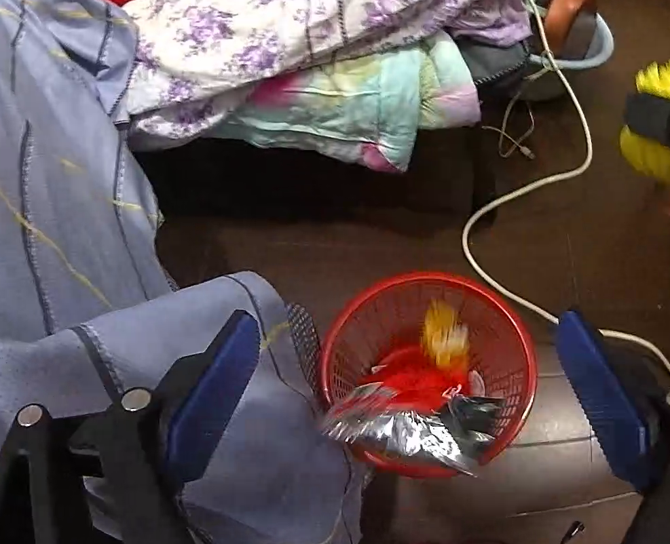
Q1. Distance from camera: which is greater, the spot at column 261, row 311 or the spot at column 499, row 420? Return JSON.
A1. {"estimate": "spot at column 499, row 420"}

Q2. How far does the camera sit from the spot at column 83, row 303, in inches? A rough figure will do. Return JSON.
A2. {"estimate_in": 8}

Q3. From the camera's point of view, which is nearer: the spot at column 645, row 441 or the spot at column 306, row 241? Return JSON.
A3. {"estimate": "spot at column 645, row 441"}

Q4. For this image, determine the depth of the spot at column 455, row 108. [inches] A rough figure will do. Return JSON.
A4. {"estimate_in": 15}

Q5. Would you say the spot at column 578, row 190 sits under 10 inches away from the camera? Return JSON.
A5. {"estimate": false}

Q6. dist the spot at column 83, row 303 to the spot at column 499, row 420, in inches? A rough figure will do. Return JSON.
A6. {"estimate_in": 15}

